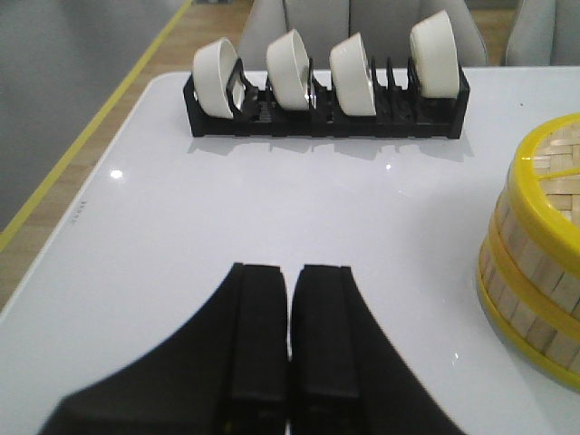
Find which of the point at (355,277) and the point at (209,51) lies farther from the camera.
The point at (209,51)

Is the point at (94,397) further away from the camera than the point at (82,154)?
No

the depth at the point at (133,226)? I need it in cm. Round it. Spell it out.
Fifty-four centimetres

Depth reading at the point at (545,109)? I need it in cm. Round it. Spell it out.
Seventy centimetres

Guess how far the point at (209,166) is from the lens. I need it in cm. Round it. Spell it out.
Sixty-three centimetres

